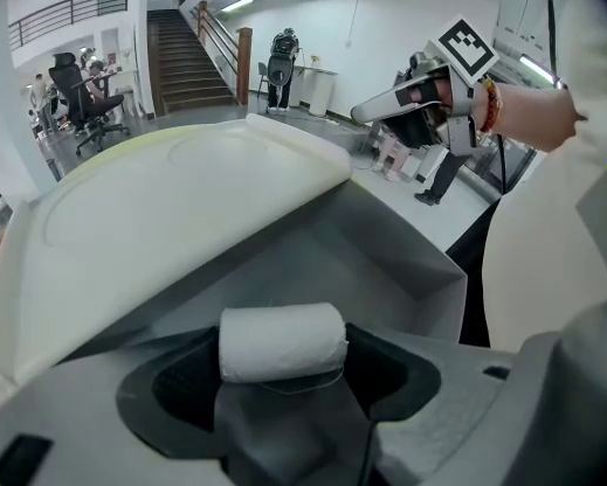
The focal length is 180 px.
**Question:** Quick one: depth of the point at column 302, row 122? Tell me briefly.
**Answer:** I'd say 2.13m.

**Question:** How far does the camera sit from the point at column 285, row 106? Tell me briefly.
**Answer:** Depth: 2.44m.

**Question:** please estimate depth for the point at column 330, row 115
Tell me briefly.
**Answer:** Its depth is about 2.67m.

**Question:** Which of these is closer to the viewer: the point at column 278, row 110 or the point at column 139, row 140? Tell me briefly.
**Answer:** That would be the point at column 139, row 140.

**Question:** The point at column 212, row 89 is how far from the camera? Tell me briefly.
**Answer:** Close to 2.19m.

